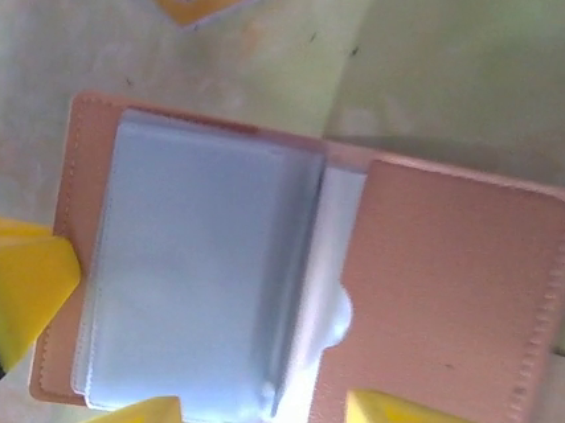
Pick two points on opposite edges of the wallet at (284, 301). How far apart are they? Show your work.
Physical size ≈ 13.8 cm
Edge pixels: (80, 259), (549, 356)
Size in the image = sqrt((549 - 80)^2 + (356 - 259)^2) = 479 px
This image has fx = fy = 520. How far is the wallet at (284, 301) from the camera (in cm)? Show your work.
Distance = focal length * physical size / size in the image = 520 * 13.8 / 479 = 15.0 cm
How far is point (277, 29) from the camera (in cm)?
18.2
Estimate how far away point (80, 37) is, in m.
0.248
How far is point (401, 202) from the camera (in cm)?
15.5
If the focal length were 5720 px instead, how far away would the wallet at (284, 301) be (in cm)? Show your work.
Distance = focal length * physical size / size in the image = 5720 * 13.8 / 479 = 164.8 cm
